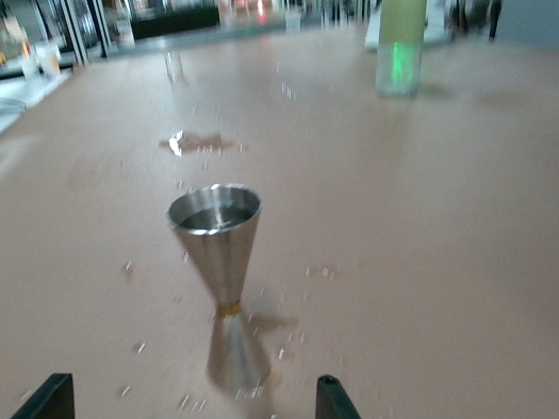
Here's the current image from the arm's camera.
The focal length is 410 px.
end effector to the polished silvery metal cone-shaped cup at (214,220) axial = 2.5 in
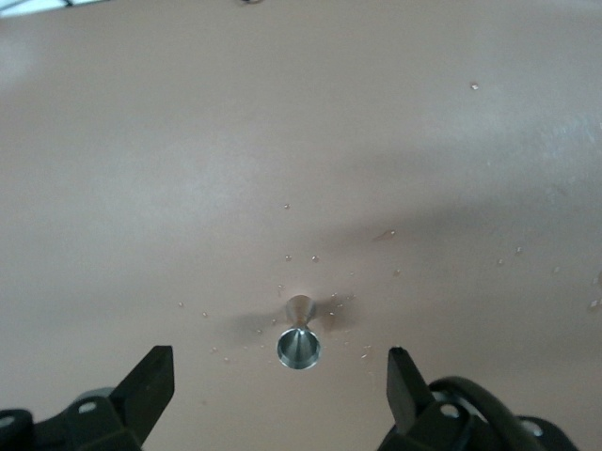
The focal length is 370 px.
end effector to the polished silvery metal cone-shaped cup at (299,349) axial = 8.8 in
